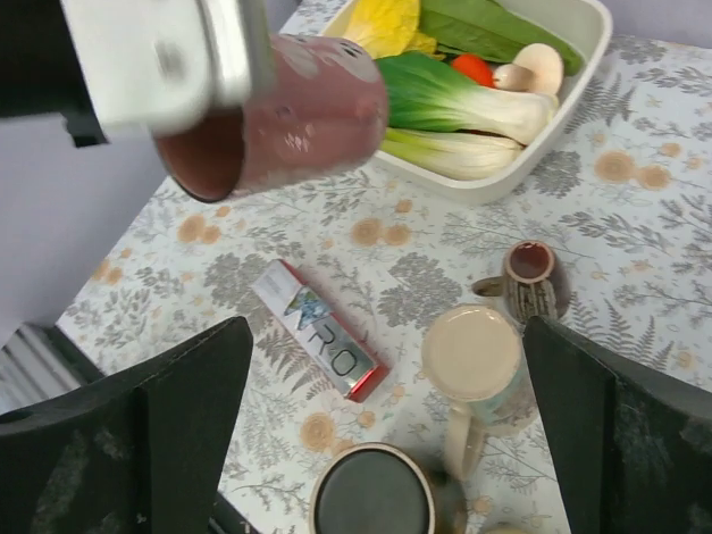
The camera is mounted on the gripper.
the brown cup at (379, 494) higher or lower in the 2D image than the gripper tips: lower
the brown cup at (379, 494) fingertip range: 26.7 cm
